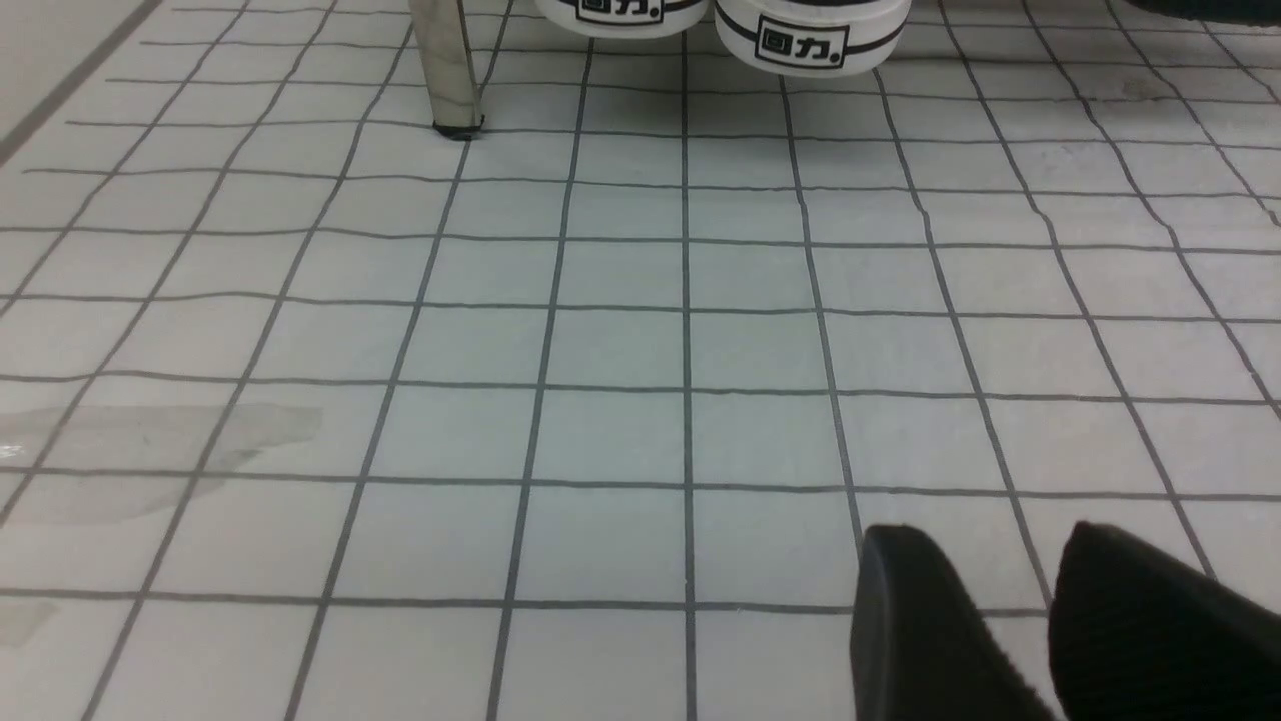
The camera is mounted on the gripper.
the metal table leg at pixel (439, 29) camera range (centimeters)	37
